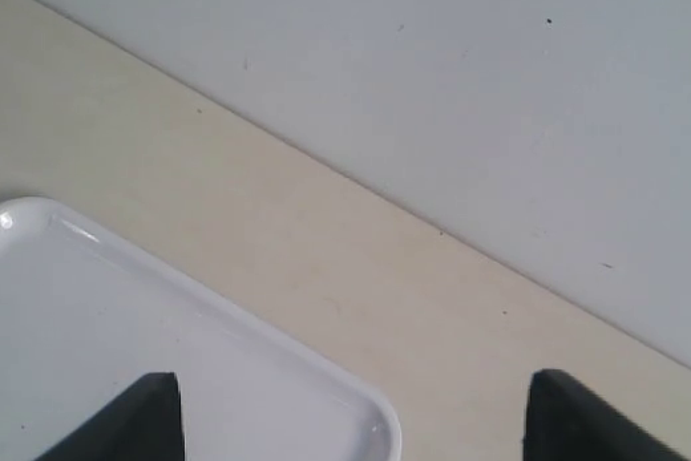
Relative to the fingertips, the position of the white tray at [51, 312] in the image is higher.
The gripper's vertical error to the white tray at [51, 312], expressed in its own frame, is 86 millimeters down.
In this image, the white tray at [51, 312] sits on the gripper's left.
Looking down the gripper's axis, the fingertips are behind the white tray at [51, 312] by 212 millimeters.
